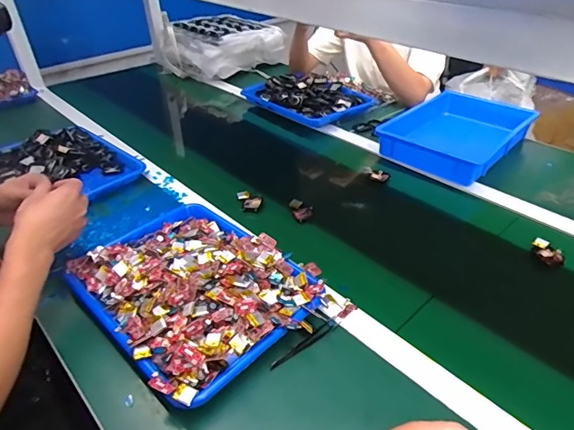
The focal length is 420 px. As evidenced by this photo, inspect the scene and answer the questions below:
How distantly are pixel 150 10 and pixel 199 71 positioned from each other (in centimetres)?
25.3

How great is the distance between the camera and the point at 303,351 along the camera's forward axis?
1.771ft

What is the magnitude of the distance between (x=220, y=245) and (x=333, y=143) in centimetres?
53.7

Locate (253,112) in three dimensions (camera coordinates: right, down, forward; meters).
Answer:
(-0.098, -0.304, 1.262)

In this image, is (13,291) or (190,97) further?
(190,97)

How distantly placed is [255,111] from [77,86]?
66.0 centimetres

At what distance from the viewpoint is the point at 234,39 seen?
1304 millimetres

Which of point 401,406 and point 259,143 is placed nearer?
point 401,406

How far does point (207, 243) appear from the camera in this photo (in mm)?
664

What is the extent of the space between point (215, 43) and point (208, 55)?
0.048 meters

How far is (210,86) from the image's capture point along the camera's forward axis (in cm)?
142.6

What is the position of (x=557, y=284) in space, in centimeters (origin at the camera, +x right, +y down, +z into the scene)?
(74.1, 18.9, 113.5)

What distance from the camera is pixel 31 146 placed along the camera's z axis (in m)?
0.941

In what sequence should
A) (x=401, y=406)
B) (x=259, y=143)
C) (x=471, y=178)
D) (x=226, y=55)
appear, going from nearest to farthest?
(x=401, y=406)
(x=471, y=178)
(x=226, y=55)
(x=259, y=143)

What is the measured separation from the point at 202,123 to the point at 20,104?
59.8cm

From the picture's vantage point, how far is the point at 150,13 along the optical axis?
1.378m

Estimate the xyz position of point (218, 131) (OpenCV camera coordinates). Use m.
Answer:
(-0.276, -0.336, 1.732)

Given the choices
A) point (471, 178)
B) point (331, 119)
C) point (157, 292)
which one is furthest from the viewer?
point (331, 119)

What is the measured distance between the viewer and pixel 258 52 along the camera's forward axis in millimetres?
1363

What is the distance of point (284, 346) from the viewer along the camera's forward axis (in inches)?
21.11

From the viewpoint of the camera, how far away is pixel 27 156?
91.9 centimetres

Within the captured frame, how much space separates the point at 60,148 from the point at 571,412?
992mm
